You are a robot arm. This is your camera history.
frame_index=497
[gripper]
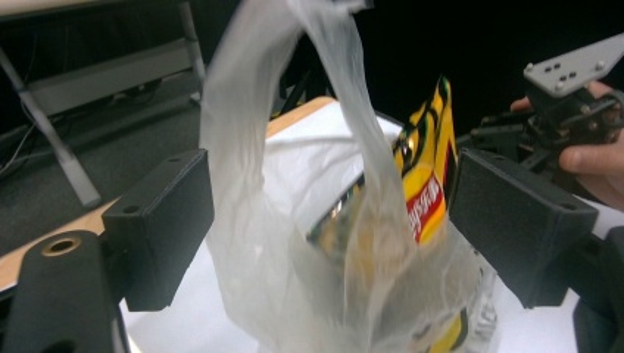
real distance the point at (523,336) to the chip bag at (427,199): 19.7 cm
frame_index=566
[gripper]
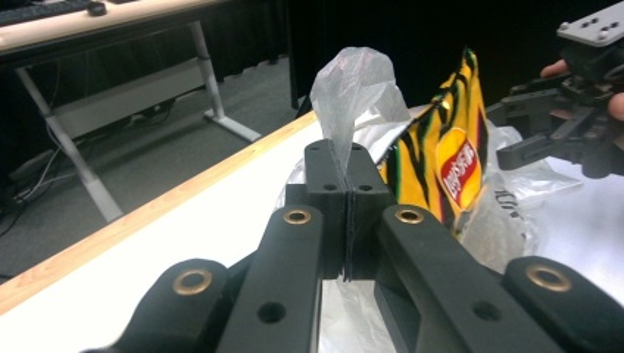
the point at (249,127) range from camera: 186.1 cm
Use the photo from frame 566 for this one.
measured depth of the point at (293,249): 6.5 cm
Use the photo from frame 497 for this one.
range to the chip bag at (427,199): 21.3 cm
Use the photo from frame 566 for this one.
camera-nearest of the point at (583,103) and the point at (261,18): the point at (583,103)
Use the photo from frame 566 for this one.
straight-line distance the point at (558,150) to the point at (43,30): 121.9 cm
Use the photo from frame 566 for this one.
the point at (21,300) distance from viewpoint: 34.5 cm
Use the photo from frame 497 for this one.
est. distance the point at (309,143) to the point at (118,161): 135.2 cm
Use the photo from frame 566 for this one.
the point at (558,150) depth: 28.0 cm
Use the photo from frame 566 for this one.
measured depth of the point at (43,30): 89.7 cm
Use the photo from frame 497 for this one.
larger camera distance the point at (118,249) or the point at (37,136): the point at (37,136)
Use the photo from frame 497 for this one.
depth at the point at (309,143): 51.7 cm
